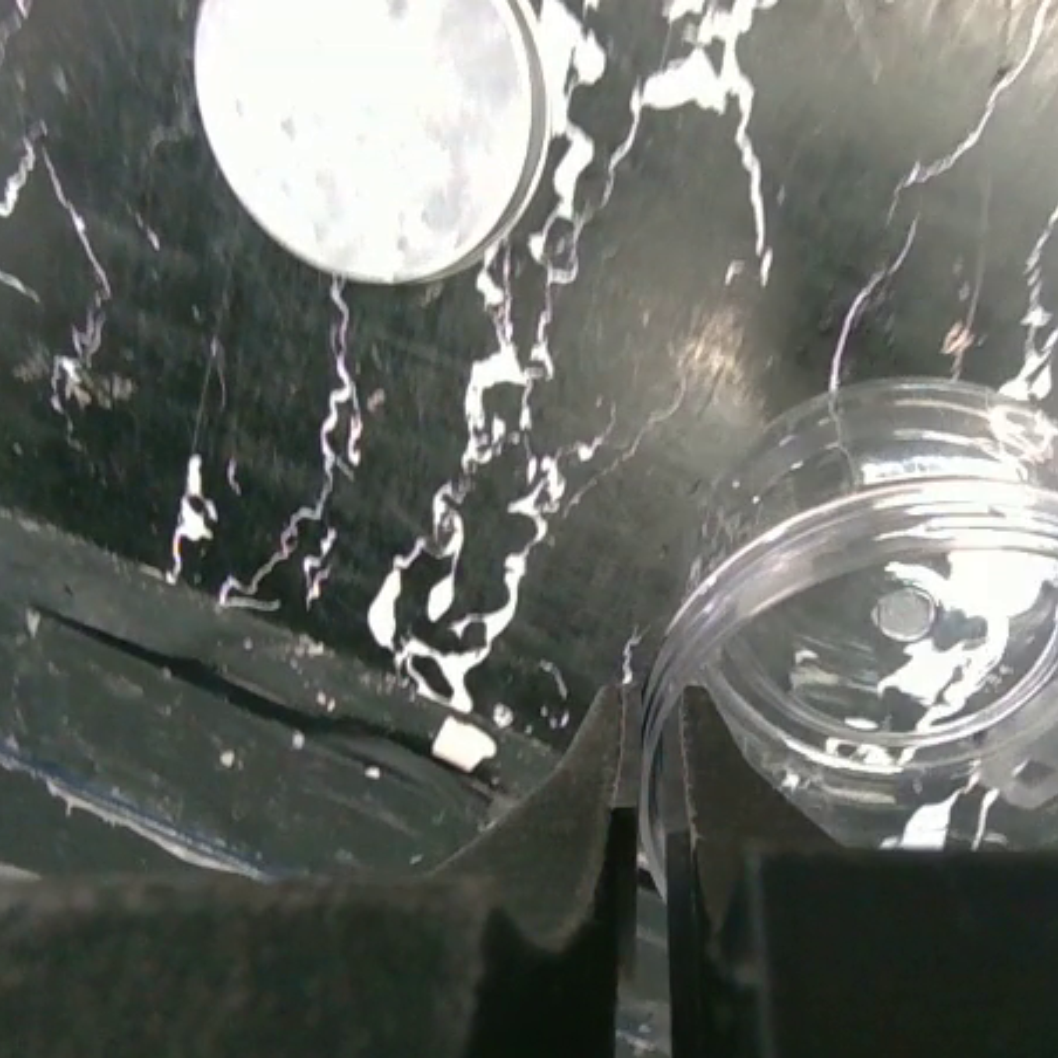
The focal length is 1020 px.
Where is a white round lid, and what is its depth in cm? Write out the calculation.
Position in the image: (375, 127)
Edges: (209, 141), (546, 141)
Size in pixels = 546 - 209 = 337 px
True size ≈ 8.3 cm
Distance from the camera = focal length × true size / size in pixels = 1020 × 8.3 / 337 = 25.1 cm
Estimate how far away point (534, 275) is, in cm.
25.5
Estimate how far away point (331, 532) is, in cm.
29.7
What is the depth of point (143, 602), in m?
0.33
